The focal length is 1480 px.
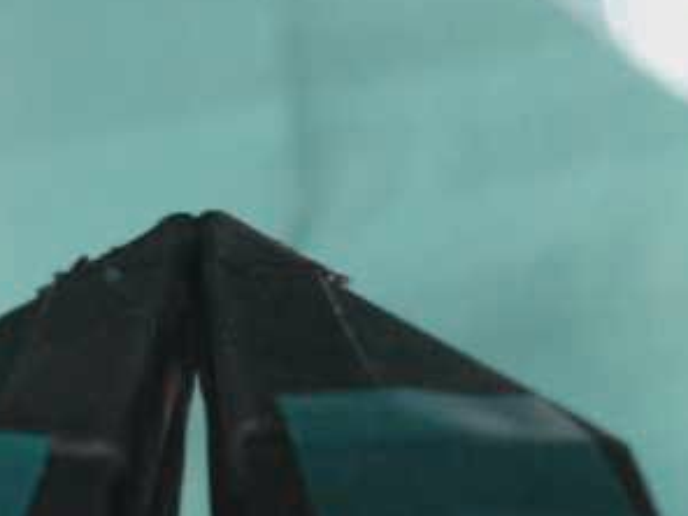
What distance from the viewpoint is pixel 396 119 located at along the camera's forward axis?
1.529 feet

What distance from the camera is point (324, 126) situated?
1.506 ft

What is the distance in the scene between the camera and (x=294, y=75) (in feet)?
1.468

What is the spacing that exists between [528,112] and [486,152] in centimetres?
1.8

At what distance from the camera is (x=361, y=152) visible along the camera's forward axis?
0.468 metres

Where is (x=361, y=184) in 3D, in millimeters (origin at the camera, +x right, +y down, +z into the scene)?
(6, -23, 473)

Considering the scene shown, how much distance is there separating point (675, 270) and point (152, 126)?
0.198 meters

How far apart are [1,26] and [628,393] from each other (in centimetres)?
32.1

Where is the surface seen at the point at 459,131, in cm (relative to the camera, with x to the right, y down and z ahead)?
(3.6, -4.0, 47.5)

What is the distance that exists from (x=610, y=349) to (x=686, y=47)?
0.178 metres

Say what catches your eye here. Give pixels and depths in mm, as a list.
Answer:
- case (665, 1): 286 mm

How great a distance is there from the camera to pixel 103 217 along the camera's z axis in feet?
1.475

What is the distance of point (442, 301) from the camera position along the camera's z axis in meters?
0.505

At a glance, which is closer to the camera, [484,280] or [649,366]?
[649,366]

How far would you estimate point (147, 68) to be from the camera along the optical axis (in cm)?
43.1

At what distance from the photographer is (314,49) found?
0.446 metres

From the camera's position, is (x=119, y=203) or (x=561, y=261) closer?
(x=561, y=261)

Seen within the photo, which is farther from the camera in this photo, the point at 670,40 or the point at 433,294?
the point at 433,294
